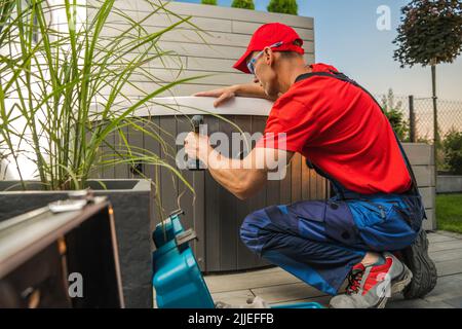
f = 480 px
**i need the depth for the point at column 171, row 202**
Looks like 177.2 centimeters.

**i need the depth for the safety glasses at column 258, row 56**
Looks like 160.1 centimeters.

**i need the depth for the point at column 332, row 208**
Looks like 145.2 centimeters.

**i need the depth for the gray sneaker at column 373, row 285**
Looks like 138.8 centimeters.

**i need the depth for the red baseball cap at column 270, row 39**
Looks like 156.3 centimeters.

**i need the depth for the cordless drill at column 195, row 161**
Looks like 158.8 centimeters.

